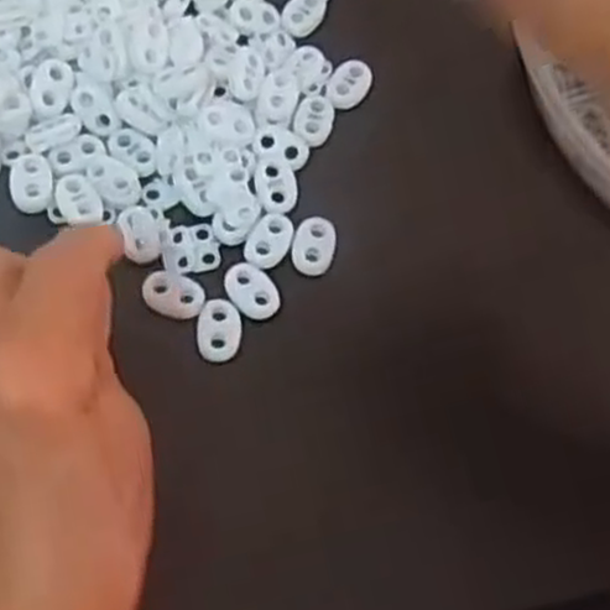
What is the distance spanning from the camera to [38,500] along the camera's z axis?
0.224m

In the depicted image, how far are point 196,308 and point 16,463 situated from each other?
0.119 m

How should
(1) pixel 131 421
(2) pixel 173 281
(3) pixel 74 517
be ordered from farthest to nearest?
(2) pixel 173 281 > (1) pixel 131 421 > (3) pixel 74 517

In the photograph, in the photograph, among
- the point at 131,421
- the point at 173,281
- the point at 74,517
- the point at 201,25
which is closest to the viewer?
the point at 74,517

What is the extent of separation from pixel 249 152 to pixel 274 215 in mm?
27

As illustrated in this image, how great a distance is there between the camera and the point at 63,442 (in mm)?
226

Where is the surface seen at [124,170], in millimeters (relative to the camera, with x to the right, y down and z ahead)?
(-68, -51, 350)

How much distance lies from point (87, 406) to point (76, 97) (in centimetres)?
16.5

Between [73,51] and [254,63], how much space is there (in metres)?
0.070

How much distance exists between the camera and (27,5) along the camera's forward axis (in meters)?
0.359

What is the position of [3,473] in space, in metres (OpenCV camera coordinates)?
(-0.072, 0.040, 0.222)

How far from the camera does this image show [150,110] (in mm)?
357

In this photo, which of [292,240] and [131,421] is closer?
[131,421]

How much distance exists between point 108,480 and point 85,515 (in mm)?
10

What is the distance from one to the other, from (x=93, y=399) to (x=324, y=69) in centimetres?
19.7

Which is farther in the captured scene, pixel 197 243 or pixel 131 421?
pixel 197 243

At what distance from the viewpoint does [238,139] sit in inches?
14.04

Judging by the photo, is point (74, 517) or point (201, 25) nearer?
point (74, 517)

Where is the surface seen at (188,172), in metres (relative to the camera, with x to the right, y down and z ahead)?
(-0.044, -0.050, 0.350)

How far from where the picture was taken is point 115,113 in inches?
13.99

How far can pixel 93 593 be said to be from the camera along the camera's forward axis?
23.3 cm

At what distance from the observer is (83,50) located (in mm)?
359

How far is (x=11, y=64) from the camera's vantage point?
352 millimetres
